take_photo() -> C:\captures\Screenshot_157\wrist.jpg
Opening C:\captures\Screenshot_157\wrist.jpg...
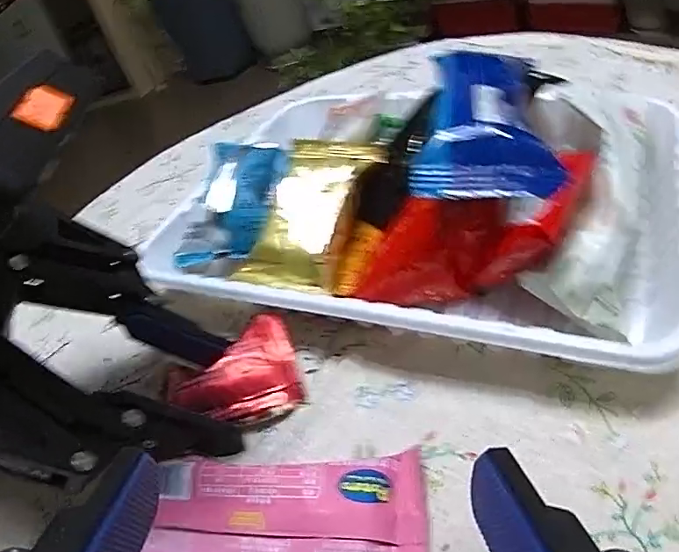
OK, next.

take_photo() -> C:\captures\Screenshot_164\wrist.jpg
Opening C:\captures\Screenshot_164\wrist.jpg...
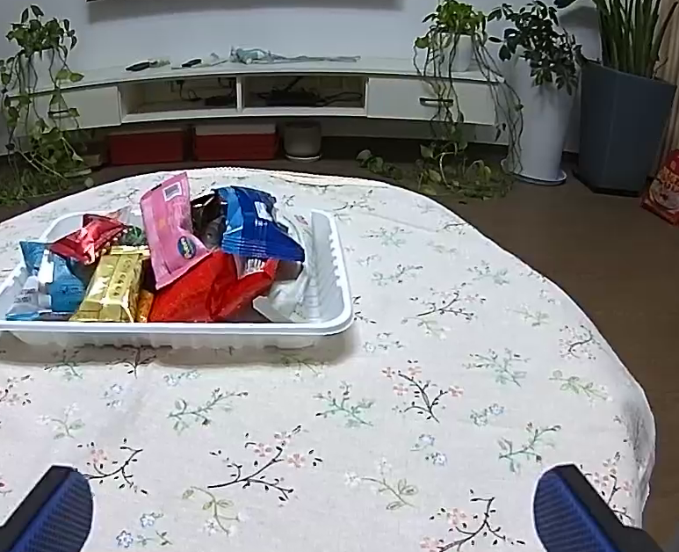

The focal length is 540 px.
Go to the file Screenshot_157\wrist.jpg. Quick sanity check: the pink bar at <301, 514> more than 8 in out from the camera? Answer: No
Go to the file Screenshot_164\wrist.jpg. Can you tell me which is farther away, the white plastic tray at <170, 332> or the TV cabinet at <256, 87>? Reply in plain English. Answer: The TV cabinet, it's more distant.
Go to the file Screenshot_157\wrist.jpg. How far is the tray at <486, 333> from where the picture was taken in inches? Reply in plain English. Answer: I'd say 6.5 in.
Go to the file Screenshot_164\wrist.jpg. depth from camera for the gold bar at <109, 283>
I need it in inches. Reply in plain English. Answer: About 14.4 in from the camera.
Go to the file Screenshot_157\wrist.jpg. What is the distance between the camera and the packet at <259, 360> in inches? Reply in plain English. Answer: The camera is 8.1 in from the packet at <259, 360>.
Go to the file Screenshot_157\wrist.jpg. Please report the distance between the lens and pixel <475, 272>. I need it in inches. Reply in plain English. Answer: 7.9 in, roughly.
